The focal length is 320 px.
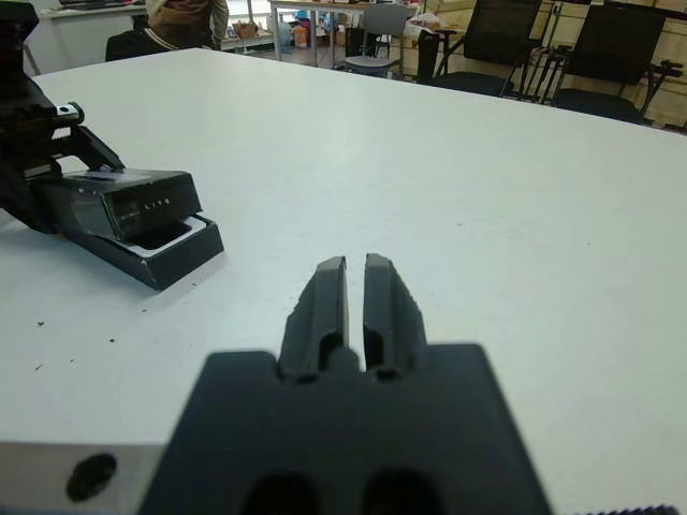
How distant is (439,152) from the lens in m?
0.392

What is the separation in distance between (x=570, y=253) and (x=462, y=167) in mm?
163

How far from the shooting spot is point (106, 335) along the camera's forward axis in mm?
161

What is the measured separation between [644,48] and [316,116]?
2868 millimetres

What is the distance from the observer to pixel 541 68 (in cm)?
252.7

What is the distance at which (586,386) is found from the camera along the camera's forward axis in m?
0.153

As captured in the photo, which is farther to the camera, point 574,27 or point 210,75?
point 574,27

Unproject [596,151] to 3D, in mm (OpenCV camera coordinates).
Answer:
(329, -168, 429)

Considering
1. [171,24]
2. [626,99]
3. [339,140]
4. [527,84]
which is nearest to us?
[339,140]

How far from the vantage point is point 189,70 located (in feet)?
2.309

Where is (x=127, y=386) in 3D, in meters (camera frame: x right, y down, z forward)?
(-0.101, 0.050, 0.141)

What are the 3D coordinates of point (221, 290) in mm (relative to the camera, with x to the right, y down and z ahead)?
(-79, 9, 190)

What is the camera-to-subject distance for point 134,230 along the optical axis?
17.9 cm

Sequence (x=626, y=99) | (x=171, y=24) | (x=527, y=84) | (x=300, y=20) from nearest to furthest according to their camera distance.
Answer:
(x=171, y=24) < (x=626, y=99) < (x=527, y=84) < (x=300, y=20)

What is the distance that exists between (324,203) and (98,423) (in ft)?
0.684

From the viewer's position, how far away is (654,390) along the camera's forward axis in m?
0.153

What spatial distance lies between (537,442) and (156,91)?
2.310ft

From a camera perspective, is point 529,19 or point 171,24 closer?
point 171,24

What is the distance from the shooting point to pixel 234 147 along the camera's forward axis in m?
0.364

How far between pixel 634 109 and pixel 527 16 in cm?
100.5

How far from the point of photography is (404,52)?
2.791 meters

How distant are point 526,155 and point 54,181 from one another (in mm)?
466

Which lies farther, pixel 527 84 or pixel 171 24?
pixel 527 84
